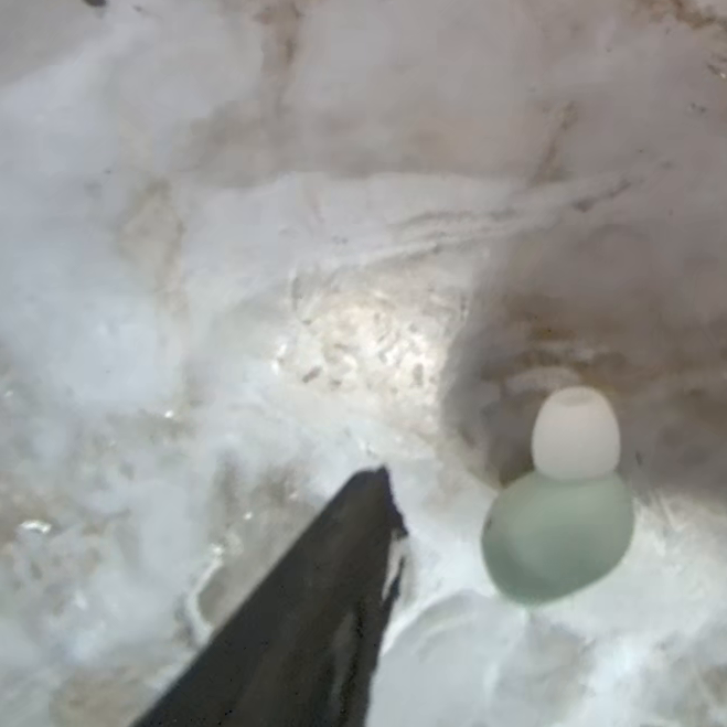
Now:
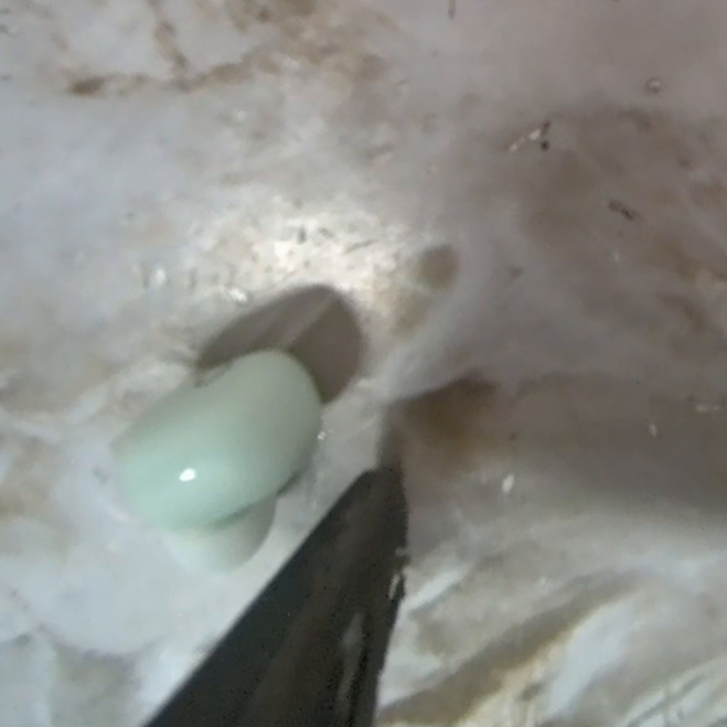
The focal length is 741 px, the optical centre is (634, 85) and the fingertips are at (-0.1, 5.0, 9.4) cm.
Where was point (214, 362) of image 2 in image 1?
out of view
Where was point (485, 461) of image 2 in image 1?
out of view
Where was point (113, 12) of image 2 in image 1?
out of view
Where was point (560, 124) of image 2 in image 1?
out of view
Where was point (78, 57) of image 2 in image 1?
out of view
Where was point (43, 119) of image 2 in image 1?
[718, 148]
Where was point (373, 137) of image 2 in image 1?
out of view
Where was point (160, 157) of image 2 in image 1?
out of view
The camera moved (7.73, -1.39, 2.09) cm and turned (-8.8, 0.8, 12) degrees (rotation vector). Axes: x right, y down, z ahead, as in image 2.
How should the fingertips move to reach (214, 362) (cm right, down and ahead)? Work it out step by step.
Match in image 1: out of view, so can't triangulate
Estimated depth ≈ 9.1 cm
Right of the camera ≈ -5.2 cm
Down from the camera ≈ 3.2 cm
From the fingertips = (right, down, depth) − fingertips = (-5.2, 3.2, 9.1) − (-0.1, 5.0, 9.4) = (-5.1, -1.8, -0.3) cm
Between the fingers? no
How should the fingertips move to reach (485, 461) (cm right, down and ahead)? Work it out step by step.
Match in image 1: out of view, so can't triangulate
Estimated depth ≈ 9.5 cm
Right of the camera ≈ -1.9 cm
Down from the camera ≈ 4.5 cm
From the fingertips = (right, down, depth) − fingertips = (-1.9, 4.5, 9.5) − (-0.1, 5.0, 9.4) = (-1.8, -0.5, 0.1) cm
Between the fingers? yes
